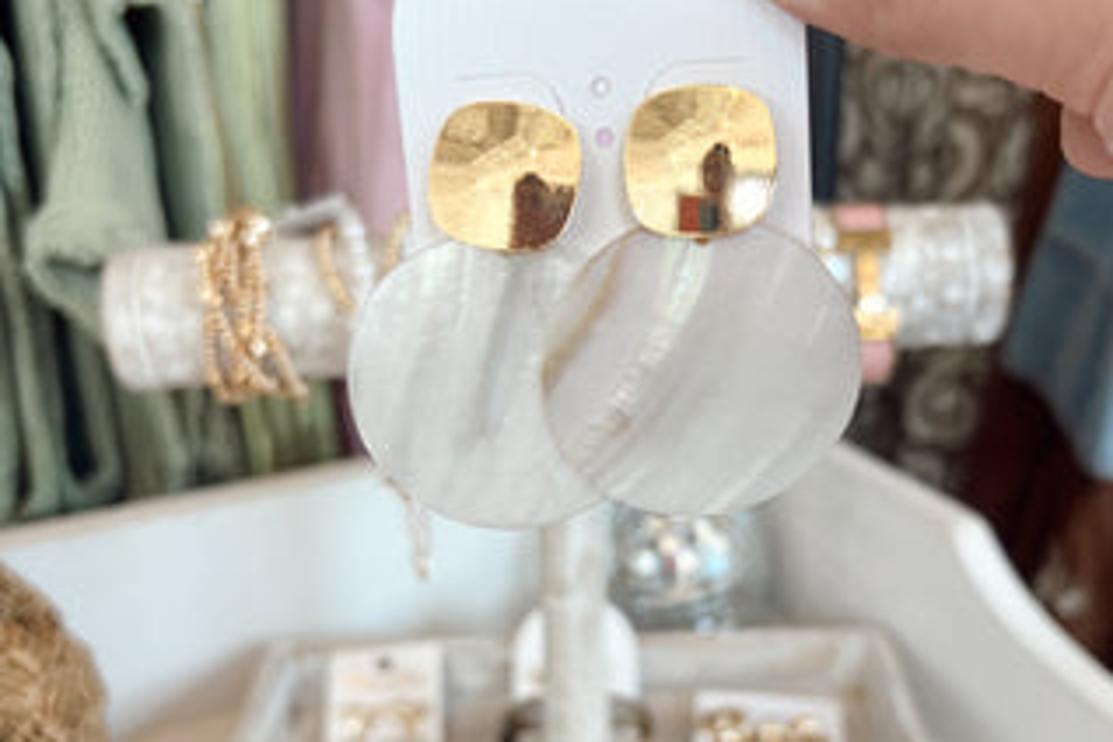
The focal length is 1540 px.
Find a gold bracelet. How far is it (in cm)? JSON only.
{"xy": [239, 313], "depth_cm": 45.3}
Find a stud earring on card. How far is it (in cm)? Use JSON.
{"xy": [701, 323], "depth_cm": 30.5}
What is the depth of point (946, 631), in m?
0.520
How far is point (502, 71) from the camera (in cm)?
30.3
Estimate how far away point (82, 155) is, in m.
0.480
